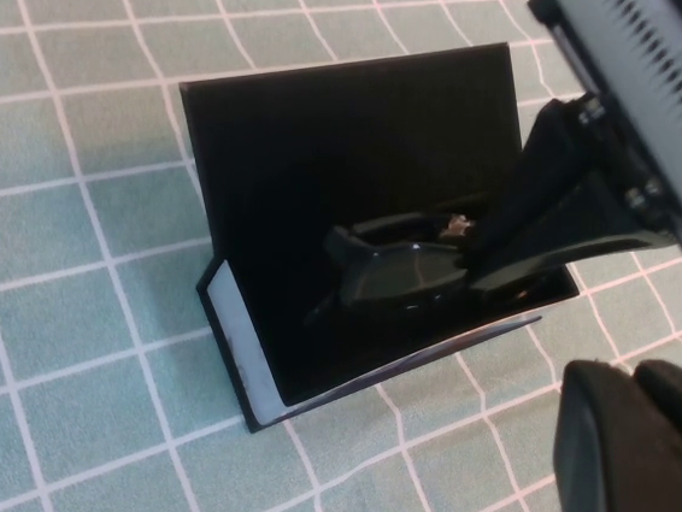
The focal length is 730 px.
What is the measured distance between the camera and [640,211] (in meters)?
0.206

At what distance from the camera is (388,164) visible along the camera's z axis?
1.024 ft

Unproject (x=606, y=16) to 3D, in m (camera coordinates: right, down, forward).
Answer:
(0.064, -0.058, 0.177)

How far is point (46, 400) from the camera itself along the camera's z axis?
0.279 m

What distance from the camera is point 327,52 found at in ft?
1.307

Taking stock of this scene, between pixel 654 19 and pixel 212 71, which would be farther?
pixel 212 71

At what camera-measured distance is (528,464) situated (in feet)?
1.123

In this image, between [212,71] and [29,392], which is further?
[212,71]

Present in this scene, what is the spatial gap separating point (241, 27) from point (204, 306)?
0.519 feet

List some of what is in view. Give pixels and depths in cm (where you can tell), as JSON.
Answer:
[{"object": "case", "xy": [237, 352], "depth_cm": 30.0}, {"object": "glasses", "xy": [397, 280]}]

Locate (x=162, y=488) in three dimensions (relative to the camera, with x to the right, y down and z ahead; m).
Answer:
(-0.069, 0.090, 0.281)

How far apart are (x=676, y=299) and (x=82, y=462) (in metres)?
0.328

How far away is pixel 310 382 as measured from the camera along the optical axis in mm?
279

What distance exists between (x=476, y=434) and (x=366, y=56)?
0.697ft

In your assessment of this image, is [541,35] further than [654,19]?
Yes

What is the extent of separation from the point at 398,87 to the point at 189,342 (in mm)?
142

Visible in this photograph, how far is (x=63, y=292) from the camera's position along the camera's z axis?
29.7 cm

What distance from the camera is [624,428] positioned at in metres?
0.089
